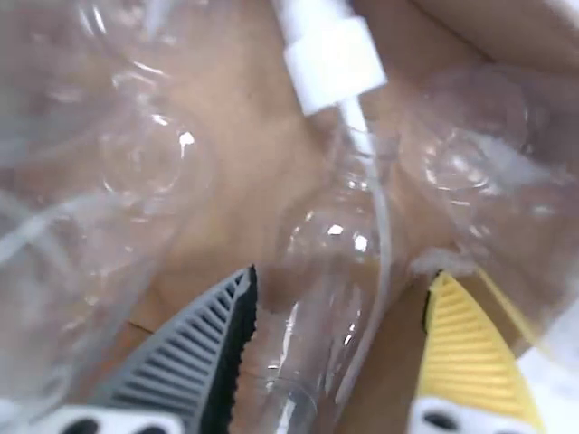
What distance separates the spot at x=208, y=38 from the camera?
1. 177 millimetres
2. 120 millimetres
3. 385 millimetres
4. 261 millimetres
2.

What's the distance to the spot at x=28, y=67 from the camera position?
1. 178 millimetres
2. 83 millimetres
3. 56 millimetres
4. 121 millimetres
4.

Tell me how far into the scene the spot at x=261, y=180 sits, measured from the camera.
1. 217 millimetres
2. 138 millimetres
2.

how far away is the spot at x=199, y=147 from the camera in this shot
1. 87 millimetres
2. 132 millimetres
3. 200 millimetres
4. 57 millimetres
2.

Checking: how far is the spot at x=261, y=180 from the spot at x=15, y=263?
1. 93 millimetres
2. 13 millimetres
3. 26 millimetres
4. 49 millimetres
1.

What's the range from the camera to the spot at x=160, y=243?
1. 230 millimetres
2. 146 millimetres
2.

